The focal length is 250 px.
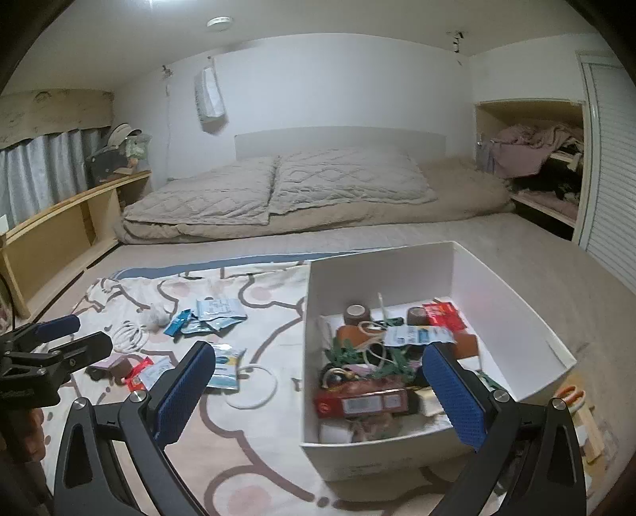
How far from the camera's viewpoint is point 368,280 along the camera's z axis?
408 millimetres

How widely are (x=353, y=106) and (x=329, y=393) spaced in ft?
3.971

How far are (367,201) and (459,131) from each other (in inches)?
30.74

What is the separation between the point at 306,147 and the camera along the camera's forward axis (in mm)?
1076

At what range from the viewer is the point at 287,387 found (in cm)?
30.4

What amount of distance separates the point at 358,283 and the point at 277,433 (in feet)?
0.875

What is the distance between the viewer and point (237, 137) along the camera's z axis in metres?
1.033

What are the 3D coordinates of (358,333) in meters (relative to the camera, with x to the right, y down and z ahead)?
(0.054, 0.085, 0.345)

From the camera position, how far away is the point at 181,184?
954mm

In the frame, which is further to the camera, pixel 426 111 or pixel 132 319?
pixel 426 111

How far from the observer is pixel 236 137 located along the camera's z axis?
103.1cm

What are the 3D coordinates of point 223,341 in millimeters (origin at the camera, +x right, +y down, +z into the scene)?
(-167, 116, 387)

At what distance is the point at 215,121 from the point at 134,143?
441 mm

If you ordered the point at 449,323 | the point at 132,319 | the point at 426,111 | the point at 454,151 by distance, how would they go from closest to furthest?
the point at 449,323
the point at 132,319
the point at 426,111
the point at 454,151

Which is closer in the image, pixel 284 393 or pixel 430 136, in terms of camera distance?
pixel 284 393

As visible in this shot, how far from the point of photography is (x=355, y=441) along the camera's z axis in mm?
203

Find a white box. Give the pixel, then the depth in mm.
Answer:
[513, 318], 234 mm

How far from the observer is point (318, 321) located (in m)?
0.362
